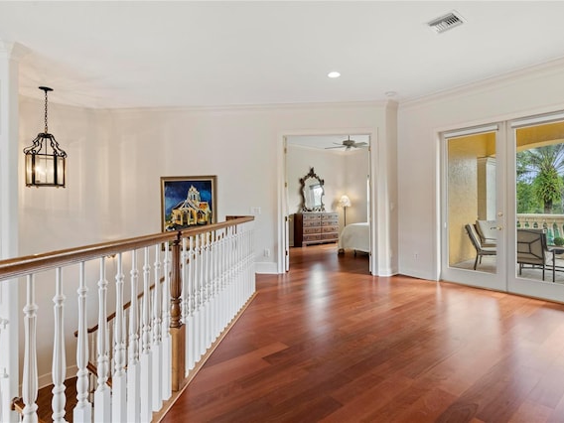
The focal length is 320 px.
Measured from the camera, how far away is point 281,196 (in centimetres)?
527

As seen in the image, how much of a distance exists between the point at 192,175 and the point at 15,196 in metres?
2.56

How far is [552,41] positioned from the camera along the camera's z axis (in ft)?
10.1

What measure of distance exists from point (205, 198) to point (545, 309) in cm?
490

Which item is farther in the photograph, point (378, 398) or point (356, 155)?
point (356, 155)

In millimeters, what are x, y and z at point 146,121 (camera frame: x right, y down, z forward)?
(-2314, -1538, 5519)

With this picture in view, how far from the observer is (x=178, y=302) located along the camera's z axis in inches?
84.7

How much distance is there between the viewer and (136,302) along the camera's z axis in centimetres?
171

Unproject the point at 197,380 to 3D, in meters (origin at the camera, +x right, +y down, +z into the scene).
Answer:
(-0.57, 1.14, 2.16)

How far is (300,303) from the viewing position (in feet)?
12.3

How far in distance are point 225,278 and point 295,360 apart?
106cm

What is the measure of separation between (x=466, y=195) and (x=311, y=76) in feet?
9.14

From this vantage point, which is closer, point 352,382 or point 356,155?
point 352,382

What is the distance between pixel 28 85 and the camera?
4384 millimetres

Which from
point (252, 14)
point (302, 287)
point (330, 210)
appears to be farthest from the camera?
point (330, 210)

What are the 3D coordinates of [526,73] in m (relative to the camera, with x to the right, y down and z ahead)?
(2.95, -1.66, 3.72)

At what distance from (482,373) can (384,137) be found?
3653mm

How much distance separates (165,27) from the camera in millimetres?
2946

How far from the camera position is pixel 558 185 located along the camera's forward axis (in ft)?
11.9

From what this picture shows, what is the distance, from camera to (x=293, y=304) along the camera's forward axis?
371 centimetres

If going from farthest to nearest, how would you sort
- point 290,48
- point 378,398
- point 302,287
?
point 302,287, point 290,48, point 378,398

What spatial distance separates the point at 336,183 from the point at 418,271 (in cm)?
522

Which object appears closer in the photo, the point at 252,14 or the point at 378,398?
the point at 378,398
